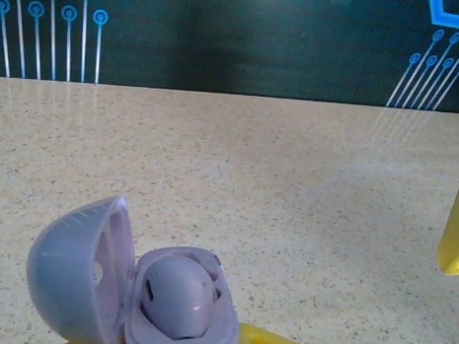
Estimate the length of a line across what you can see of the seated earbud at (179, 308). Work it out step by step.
True size ≈ 1.4 cm
Edge pixels: (179, 256), (179, 338)
Size in the image = 338 - 256 = 82 px
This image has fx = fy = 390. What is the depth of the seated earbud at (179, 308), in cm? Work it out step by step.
Depth = focal length × true size / size in the image = 390 × 1.4 / 82 = 6.7 cm
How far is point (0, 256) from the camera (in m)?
0.288
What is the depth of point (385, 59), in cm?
60.5
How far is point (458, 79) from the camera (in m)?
0.668
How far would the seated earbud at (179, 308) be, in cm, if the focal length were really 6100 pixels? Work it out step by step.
Depth = focal length × true size / size in the image = 6100 × 1.4 / 82 = 104.1 cm
